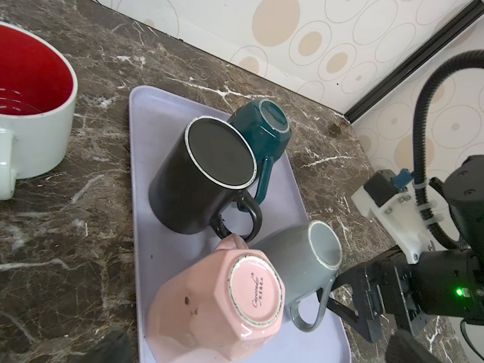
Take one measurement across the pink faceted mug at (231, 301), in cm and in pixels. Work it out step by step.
Real span ≈ 12.5 cm
Opposite edges: (155, 359), (274, 269)
Span in the image = √((274 − 155)² + (359 − 269)²) = 149 px
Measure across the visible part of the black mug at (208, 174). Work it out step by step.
Real span ≈ 11.0 cm
Opposite edges: (202, 229), (215, 118)
Span in the image = √((215 − 202)² + (229 − 118)²) = 112 px
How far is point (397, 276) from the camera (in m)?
0.237
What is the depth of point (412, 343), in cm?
8.3
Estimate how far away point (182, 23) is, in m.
0.483
